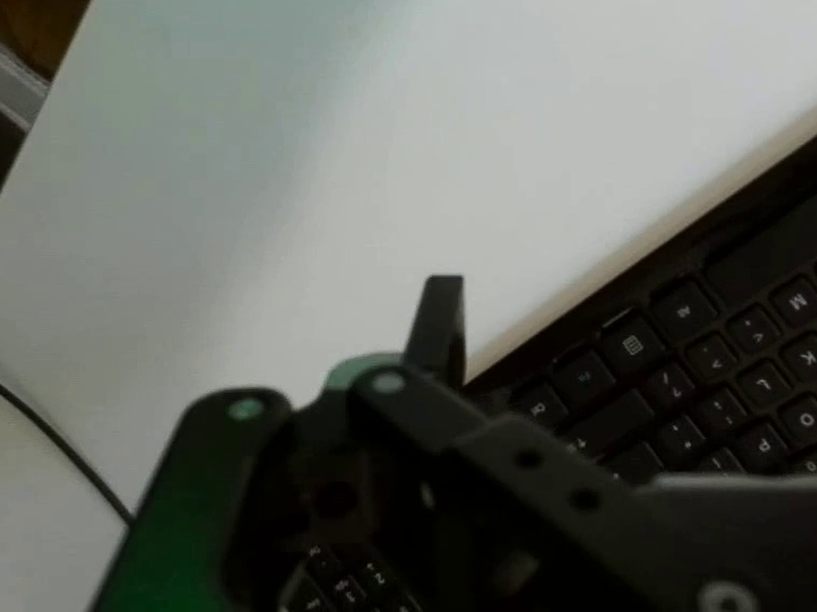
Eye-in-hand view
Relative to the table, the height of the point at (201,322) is 0 mm.
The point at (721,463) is 22 mm above the table.
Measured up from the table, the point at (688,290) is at 16 mm.
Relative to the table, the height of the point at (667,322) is 17 mm.
